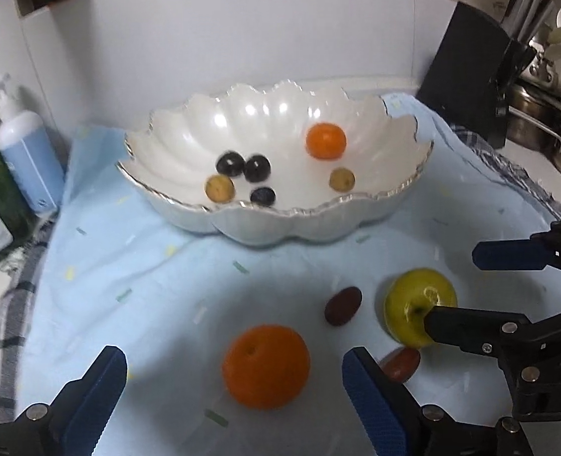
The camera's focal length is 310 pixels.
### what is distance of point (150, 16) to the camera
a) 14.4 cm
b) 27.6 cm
b) 27.6 cm

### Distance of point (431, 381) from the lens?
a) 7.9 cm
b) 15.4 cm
b) 15.4 cm

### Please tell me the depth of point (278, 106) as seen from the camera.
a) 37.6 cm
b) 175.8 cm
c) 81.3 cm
a) 37.6 cm

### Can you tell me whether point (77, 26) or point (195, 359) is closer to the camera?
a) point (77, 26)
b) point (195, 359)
b) point (195, 359)

